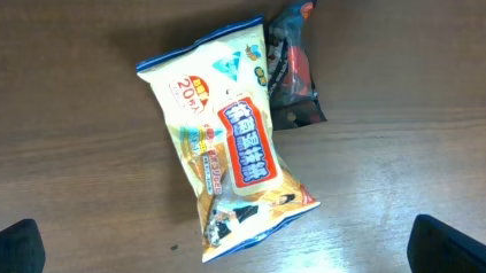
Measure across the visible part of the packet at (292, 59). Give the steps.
Real size ≈ 12.6 cm
Edges: (288, 7), (299, 127)
Size in pixels = √((299 - 288)² + (127 - 7)²) = 121 px
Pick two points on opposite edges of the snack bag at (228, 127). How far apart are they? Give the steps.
Real size ≈ 21.0 cm
Edges: (198, 40), (266, 236)
Size in pixels = √((266 - 198)² + (236 - 40)²) = 207 px
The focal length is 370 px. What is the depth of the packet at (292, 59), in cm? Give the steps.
Depth = focal length · real size / size in pixels = 370 · 12.6 / 121 = 38.5 cm
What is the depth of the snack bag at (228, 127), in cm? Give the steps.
Depth = focal length · real size / size in pixels = 370 · 21.0 / 207 = 37.5 cm
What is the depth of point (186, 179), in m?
0.40
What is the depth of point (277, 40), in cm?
37.8
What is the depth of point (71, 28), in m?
0.35
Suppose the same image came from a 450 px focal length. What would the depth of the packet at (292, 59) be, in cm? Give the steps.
Depth = focal length · real size / size in pixels = 450 · 12.6 / 121 = 46.9 cm
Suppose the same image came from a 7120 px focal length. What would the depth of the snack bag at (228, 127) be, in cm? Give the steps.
Depth = focal length · real size / size in pixels = 7120 · 21.0 / 207 = 722.3 cm
